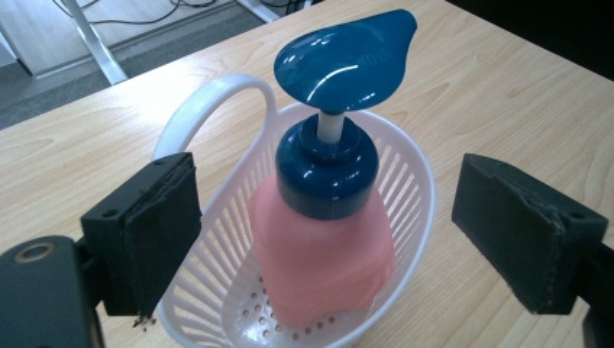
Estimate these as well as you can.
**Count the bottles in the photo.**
One bottle.

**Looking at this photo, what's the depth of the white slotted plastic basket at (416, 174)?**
Approx. 16 centimeters

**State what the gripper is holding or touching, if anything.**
The gripper is open and does not appear to be holding anything.

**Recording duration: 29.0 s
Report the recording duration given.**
The recording duration is 29.0 s.

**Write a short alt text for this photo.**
A pink bottle with a dark blue pump top stands in a white slotted basket on a wooden table, between two black gripper jaws.

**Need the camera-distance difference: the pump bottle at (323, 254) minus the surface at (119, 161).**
Approx. -15 centimeters

